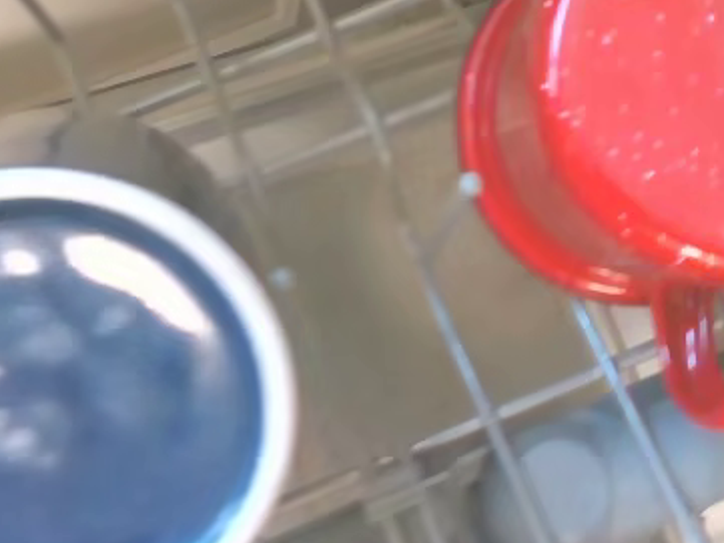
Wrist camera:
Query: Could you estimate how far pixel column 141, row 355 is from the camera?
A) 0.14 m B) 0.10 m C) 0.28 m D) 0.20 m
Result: D
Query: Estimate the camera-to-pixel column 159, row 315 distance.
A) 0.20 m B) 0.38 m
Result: A
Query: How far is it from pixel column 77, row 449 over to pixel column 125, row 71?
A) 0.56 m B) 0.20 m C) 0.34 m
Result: A
